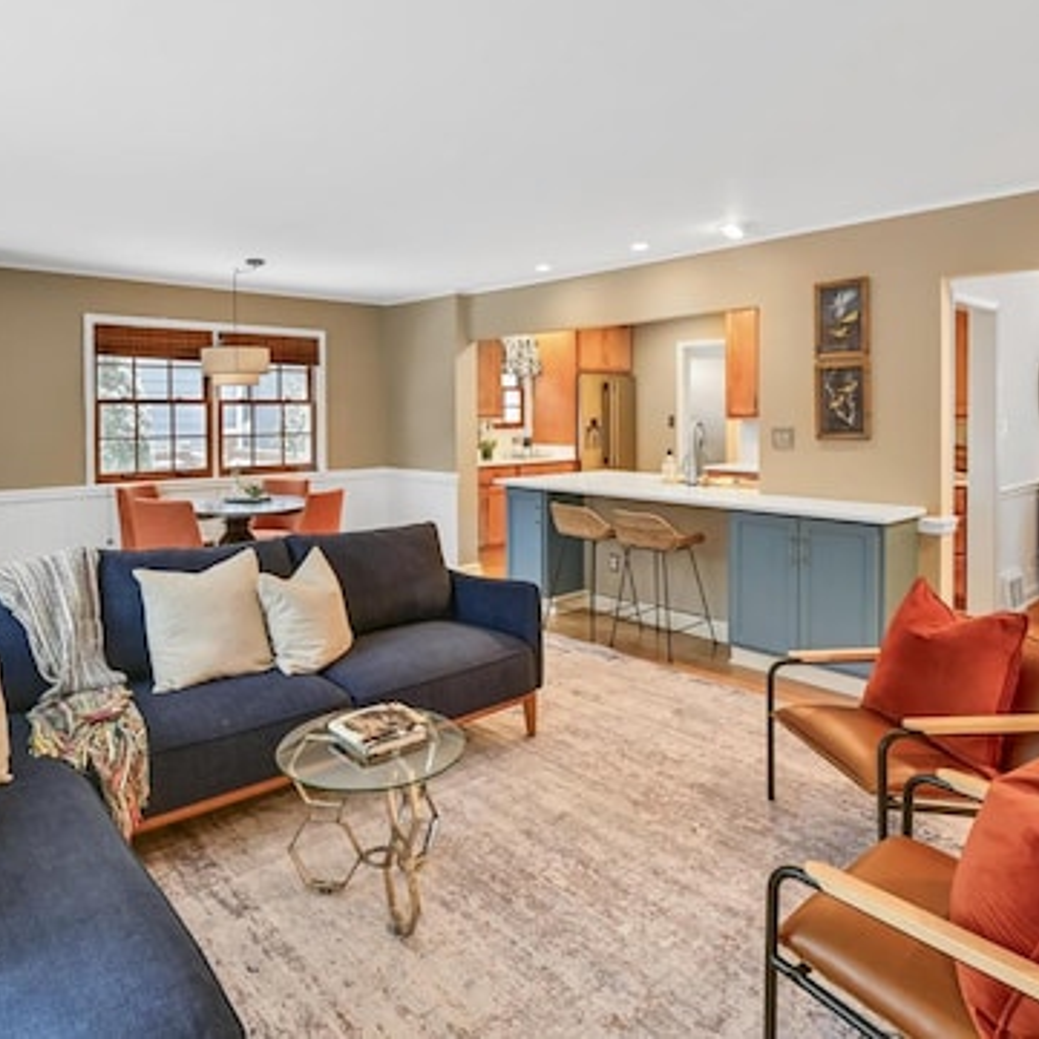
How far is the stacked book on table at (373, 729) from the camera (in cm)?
244.2
